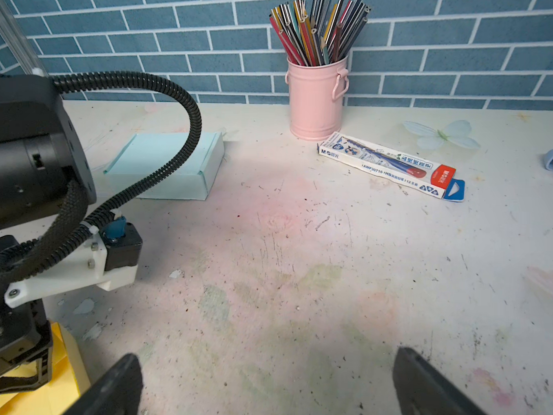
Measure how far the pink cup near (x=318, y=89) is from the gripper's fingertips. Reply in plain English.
Straight-line range from the fingertips to the pink cup near (x=318, y=89): 402 millimeters.
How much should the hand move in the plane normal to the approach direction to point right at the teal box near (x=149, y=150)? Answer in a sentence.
In the end effector's frame, pointing the fingers straight at the teal box near (x=149, y=150) calls for a shift of 175 millimeters left and 34 millimeters down.
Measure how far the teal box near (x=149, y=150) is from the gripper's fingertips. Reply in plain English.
Straight-line range from the fingertips to the teal box near (x=149, y=150): 407 millimeters.
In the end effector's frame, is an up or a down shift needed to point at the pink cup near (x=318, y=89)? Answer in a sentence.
In the end effector's frame, pointing straight at the pink cup near (x=318, y=89) requires the gripper to move up.
